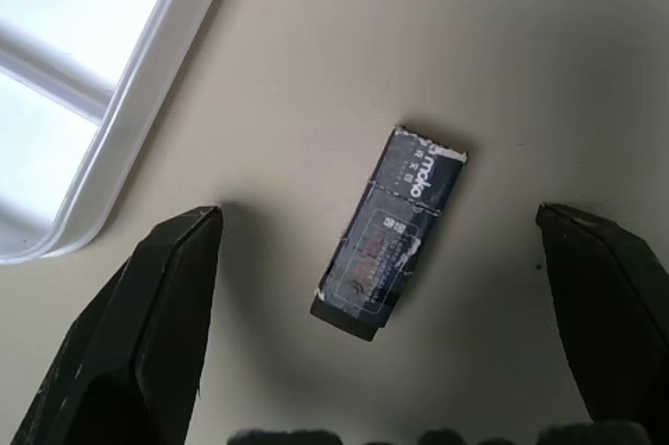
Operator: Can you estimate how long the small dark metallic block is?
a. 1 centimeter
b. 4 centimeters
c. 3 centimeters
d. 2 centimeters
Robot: b.
